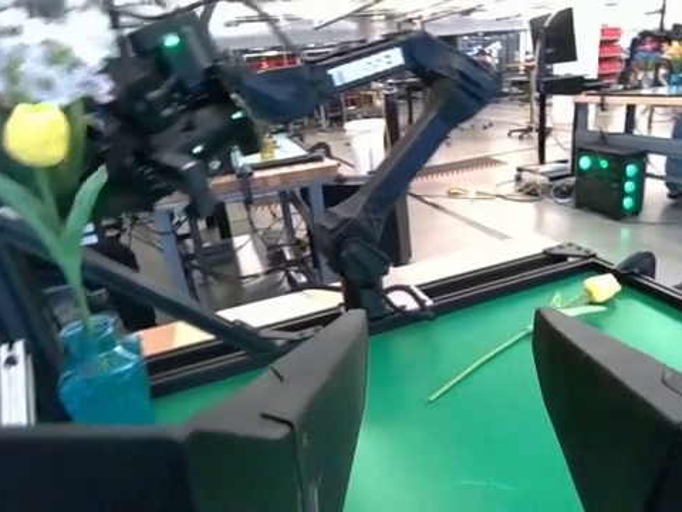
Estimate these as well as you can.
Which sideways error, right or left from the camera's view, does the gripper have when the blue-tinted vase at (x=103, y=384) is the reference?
Right.
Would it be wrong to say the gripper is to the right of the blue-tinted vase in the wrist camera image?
No.
